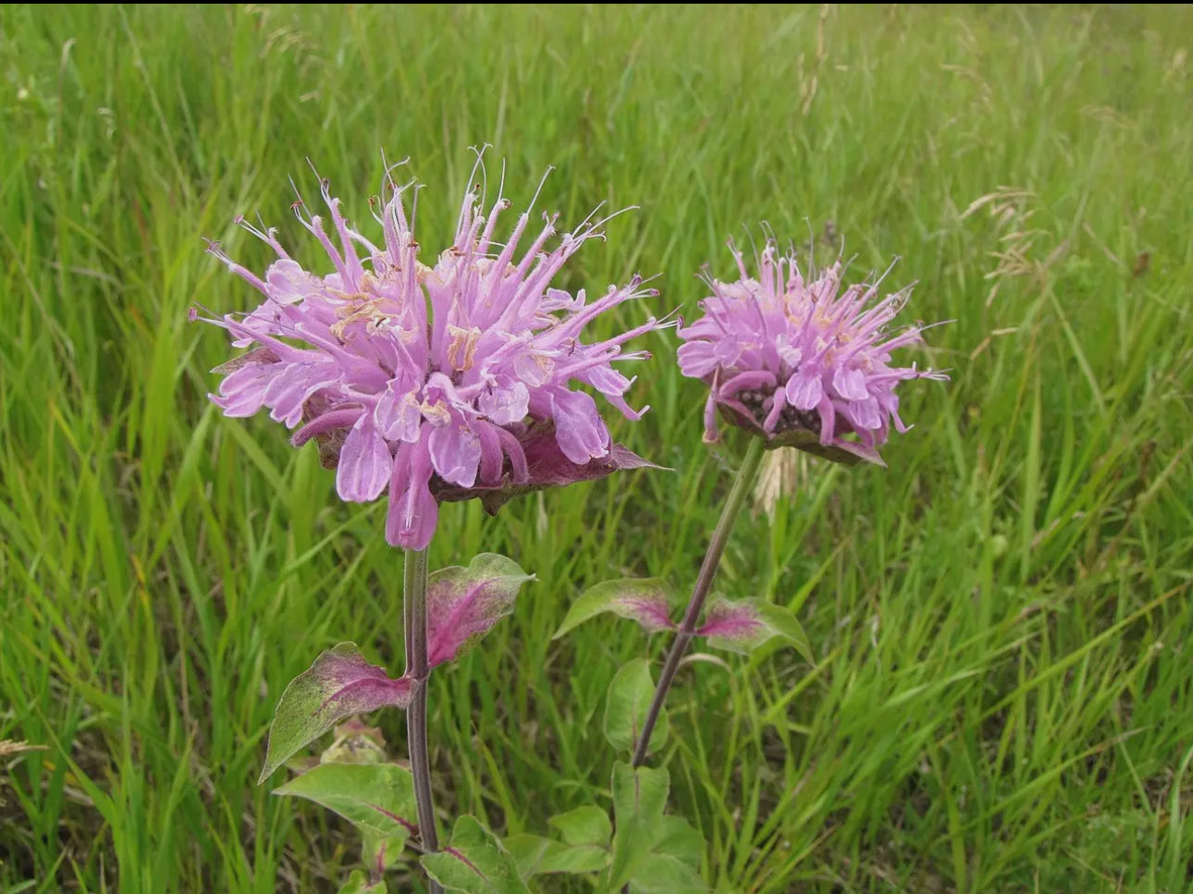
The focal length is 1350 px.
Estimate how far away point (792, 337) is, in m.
0.242
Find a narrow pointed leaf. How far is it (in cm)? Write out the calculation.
Position in the image: (328, 701)
Edges: (256, 781), (382, 667)
Apparent size = √((382 - 256)² + (781 - 667)²) = 170 px
Real size ≈ 2.4 cm
Depth = focal length · real size / apparent size = 1350 · 2.4 / 170 = 19.1 cm
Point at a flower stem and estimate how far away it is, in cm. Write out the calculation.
Position in the image: (700, 590)
Edges: (633, 765), (760, 437)
Apparent size = √((760 - 633)² + (765 - 437)²) = 352 px
Real size ≈ 6.2 cm
Depth = focal length · real size / apparent size = 1350 · 6.2 / 352 = 23.8 cm
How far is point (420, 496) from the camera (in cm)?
18.1
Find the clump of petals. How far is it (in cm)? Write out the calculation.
Position in the image: (432, 361)
Edges: (206, 321), (629, 385)
Apparent size = √((629 - 206)² + (385 - 321)²) = 428 px
Real size ≈ 6.0 cm
Depth = focal length · real size / apparent size = 1350 · 6.0 / 428 = 18.9 cm
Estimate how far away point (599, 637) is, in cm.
27.5
